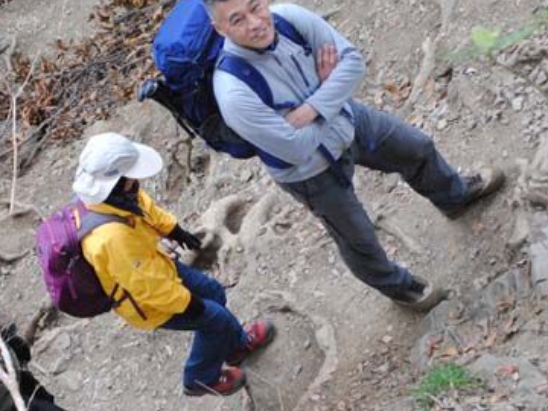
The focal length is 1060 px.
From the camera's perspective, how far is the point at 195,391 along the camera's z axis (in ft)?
19.7

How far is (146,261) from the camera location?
4.84m

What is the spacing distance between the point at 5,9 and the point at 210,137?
9850 millimetres

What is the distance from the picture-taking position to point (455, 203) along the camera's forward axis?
5.67 meters

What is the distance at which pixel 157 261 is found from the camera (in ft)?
16.1

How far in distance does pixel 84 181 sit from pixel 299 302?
6.72ft

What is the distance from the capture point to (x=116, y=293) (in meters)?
4.82

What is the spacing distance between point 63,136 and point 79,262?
4.98m

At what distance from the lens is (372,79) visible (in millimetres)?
7146

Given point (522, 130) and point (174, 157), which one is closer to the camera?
point (522, 130)

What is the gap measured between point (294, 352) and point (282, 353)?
0.25 ft

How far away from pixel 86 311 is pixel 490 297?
6.47 ft

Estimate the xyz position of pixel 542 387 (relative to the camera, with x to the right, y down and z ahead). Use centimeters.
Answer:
(107, 72, 450)

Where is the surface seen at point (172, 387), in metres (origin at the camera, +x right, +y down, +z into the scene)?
(-0.64, 1.13, 6.70)

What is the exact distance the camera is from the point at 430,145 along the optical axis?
525 cm

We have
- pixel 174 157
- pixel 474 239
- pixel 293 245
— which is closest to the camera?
pixel 474 239

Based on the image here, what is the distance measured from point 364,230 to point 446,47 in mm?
1964

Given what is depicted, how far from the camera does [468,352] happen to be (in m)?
5.17

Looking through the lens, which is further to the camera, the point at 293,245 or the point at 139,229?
the point at 293,245

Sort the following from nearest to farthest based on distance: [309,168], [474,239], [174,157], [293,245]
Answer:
[309,168]
[474,239]
[293,245]
[174,157]

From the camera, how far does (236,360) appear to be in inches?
243

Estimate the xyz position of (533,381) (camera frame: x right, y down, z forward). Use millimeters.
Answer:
(1050, 712, 4586)

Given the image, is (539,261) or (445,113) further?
(445,113)
